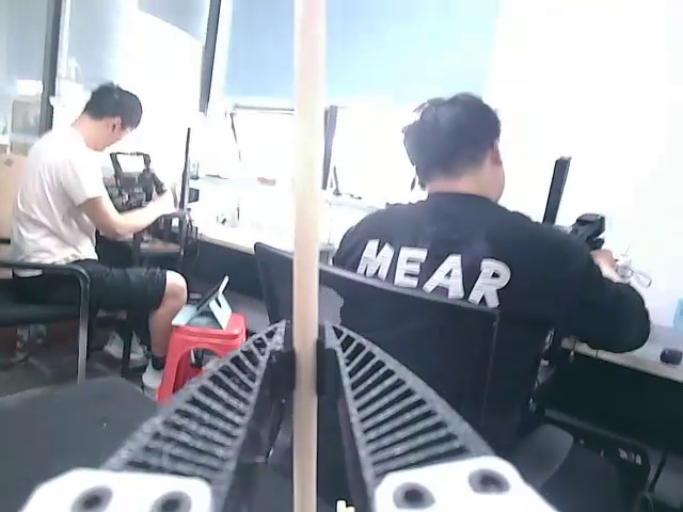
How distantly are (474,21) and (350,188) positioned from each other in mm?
890

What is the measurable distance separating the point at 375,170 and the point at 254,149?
73.1cm

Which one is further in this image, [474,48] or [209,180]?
[209,180]

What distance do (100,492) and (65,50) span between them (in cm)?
307.2

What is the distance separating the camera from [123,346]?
1919 millimetres

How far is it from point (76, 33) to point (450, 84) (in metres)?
2.011

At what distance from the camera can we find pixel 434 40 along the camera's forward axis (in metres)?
2.119

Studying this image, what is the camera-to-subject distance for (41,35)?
254.3 centimetres

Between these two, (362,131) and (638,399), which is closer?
(638,399)

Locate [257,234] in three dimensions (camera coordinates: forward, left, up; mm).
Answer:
(2374, 382, 76)

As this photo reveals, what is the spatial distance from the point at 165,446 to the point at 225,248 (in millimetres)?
2204

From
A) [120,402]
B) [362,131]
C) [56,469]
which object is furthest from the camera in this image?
[362,131]

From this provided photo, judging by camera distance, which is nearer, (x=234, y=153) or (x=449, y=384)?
(x=449, y=384)

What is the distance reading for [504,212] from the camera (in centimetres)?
77.4

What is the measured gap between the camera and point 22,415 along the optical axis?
1.784 feet

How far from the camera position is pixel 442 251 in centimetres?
76.8

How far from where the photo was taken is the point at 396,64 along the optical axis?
2.210 m

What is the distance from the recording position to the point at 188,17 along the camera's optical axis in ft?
8.965

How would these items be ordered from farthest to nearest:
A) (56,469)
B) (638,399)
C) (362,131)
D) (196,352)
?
(362,131)
(196,352)
(638,399)
(56,469)

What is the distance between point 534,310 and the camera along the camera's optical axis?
718mm

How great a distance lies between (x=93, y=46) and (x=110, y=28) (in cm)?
13.8

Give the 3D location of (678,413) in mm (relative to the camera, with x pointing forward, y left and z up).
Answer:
(1437, -1019, -487)

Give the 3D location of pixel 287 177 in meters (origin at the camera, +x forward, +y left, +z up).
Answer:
(2.558, 0.253, 0.381)
